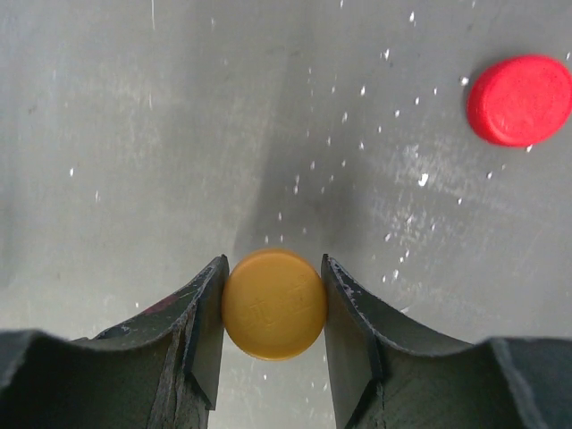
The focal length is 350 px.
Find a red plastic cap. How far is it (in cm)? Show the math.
Position in the image: (519, 103)
Opposite edges: (519, 56), (519, 147)
Span in the image = 147 - 56 = 91 px
Real span ≈ 3.1 cm
Depth = focal length × real span / span in the image = 350 × 3.1 / 91 = 11.9 cm
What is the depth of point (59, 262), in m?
0.18
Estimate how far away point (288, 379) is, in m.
0.18
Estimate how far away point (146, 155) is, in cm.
15.8
